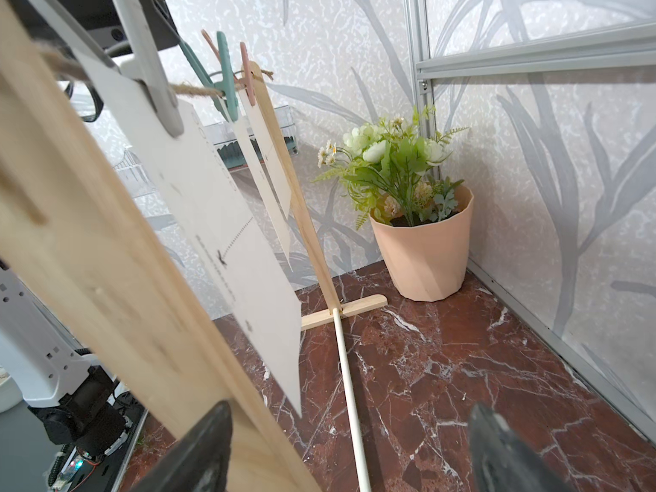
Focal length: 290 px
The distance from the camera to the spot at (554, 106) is 35.5 centimeters.
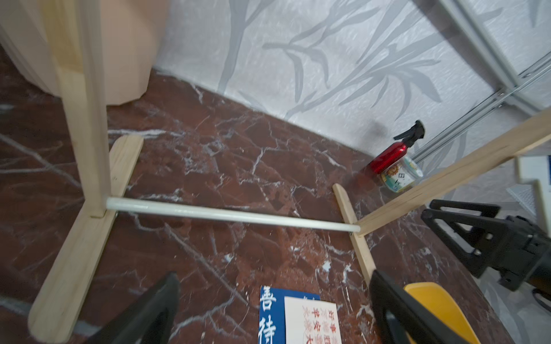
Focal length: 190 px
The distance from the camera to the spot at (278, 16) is 41.0 centimeters.
